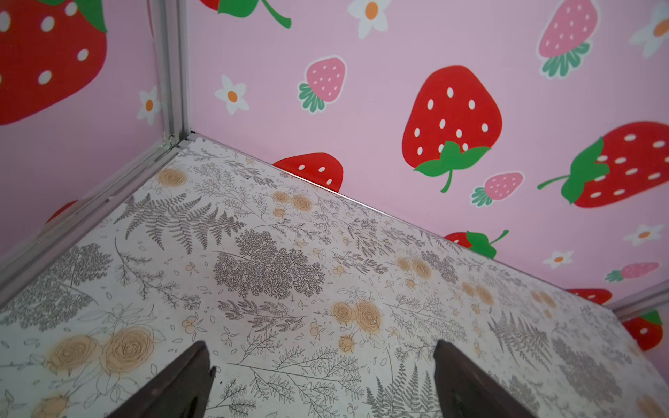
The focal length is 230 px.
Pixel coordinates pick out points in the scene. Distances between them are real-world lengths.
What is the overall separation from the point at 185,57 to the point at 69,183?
0.251 metres

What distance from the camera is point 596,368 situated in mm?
427

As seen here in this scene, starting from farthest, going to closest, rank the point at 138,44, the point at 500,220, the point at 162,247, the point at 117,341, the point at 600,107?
1. the point at 500,220
2. the point at 600,107
3. the point at 138,44
4. the point at 162,247
5. the point at 117,341

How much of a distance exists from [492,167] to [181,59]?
0.589 meters

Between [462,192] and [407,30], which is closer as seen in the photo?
[407,30]

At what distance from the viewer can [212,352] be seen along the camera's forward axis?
243mm

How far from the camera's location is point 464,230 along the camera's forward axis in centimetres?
55.7

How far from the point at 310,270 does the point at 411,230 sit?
0.873ft

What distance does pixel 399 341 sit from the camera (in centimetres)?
32.3

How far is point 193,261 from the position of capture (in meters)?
0.296

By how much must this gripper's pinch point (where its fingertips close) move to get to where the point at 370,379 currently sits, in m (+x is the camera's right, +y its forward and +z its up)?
(0.055, 0.186, -0.132)

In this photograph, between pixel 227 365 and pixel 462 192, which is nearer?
pixel 227 365

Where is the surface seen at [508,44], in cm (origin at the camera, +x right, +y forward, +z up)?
(26.7, 34.1, 23.6)

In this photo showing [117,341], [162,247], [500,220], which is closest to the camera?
[117,341]

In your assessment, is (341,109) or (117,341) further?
(341,109)

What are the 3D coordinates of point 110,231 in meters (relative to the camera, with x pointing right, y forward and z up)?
(-0.265, 0.287, -0.016)

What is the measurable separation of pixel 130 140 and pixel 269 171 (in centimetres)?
21.9

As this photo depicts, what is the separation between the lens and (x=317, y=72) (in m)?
0.389

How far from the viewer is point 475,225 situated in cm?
54.6

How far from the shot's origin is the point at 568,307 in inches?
20.64

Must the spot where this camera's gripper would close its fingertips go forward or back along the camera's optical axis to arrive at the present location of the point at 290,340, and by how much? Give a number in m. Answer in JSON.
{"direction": "forward", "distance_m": 0.181}

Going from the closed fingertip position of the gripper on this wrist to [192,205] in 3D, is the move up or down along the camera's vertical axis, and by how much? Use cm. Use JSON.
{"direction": "up", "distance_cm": 6.7}

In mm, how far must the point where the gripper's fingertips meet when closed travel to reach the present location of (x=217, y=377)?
199

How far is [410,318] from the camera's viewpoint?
13.96 inches

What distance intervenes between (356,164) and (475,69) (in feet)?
0.772

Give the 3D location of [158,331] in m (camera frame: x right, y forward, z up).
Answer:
(-0.171, 0.239, -0.110)

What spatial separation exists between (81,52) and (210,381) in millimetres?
371
